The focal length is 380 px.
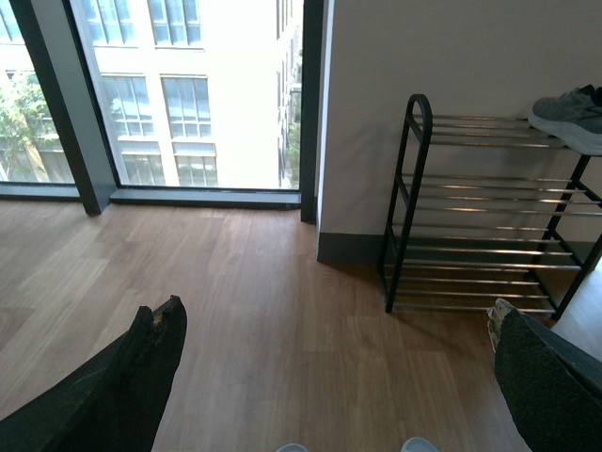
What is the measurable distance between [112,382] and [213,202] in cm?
132.9

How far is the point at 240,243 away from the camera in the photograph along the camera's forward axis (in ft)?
3.831

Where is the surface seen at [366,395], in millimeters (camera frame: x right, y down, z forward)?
(129, 321, 729)

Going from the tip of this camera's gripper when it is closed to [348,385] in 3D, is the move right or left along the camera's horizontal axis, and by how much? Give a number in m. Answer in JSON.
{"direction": "right", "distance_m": 0.087}

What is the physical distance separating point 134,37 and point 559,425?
59.18 inches

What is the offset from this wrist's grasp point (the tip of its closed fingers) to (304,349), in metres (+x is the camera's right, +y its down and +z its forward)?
(-0.001, 0.235, 0.711)

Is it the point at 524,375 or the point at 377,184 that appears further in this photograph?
the point at 377,184

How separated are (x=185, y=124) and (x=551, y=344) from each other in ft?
4.913

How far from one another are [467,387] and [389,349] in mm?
166

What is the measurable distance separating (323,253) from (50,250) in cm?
81.9

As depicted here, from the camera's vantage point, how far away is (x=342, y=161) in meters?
0.956

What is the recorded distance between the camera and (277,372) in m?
0.767

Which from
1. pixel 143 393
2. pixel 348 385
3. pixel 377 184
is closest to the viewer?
pixel 143 393

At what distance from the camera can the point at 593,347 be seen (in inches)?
32.76

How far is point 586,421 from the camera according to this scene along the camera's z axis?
0.225ft

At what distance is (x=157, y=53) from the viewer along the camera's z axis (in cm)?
128.4

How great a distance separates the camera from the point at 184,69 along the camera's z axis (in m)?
1.311

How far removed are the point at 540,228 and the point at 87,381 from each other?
3.964 feet

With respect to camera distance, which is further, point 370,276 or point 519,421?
point 370,276

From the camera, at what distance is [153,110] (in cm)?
140.1

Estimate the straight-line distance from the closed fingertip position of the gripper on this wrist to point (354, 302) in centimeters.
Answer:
85.9

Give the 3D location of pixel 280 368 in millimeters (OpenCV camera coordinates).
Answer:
(-41, 284, 775)

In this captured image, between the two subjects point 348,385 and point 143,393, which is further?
point 348,385

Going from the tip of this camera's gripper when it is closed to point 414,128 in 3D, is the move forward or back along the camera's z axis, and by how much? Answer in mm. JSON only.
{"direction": "forward", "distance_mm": 621}

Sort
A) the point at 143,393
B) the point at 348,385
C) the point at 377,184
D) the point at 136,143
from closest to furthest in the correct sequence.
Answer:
1. the point at 143,393
2. the point at 348,385
3. the point at 377,184
4. the point at 136,143

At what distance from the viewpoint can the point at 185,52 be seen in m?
1.278

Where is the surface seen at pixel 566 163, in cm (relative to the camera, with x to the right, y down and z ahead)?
(66.6, -17.0, 93.0)
